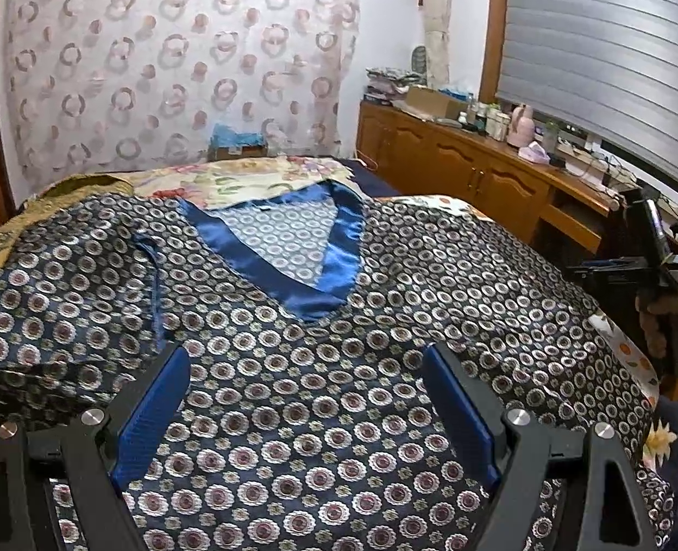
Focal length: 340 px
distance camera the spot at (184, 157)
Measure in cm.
182.5 cm
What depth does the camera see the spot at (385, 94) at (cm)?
197.9 cm
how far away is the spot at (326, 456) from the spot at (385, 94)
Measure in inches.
88.1 in
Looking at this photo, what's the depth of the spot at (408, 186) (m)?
1.946 m
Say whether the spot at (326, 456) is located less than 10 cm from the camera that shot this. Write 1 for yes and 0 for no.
0
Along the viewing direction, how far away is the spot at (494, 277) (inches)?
14.2 in
